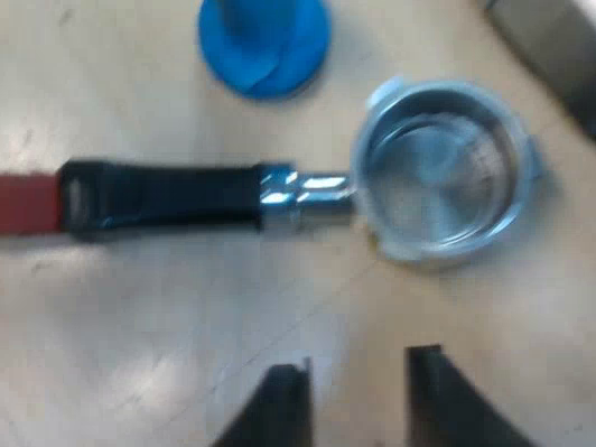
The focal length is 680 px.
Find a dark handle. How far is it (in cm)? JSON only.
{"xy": [105, 194], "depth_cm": 23.1}
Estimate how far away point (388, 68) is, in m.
0.26
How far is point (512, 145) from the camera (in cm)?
23.0
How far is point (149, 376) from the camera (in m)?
0.25
